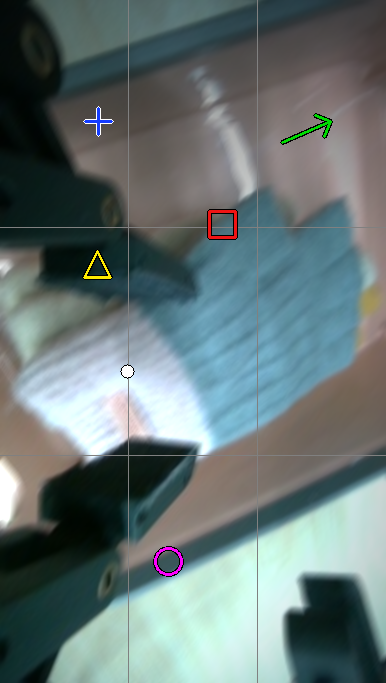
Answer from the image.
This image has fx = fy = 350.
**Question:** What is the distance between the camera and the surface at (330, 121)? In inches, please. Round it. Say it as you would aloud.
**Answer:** Seven inches.

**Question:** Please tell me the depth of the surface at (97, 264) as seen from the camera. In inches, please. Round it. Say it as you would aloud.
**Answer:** Three inches.

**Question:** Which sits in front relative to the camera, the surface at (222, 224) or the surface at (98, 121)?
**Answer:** The surface at (222, 224).

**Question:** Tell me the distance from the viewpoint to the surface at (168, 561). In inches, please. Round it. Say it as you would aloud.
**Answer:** Seven inches.

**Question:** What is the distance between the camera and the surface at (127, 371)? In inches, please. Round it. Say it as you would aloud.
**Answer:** Five inches.

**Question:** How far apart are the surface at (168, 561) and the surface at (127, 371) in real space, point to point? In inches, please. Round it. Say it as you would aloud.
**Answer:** Four inches.

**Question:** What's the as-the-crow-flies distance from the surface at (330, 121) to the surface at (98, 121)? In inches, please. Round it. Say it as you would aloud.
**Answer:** Five inches.

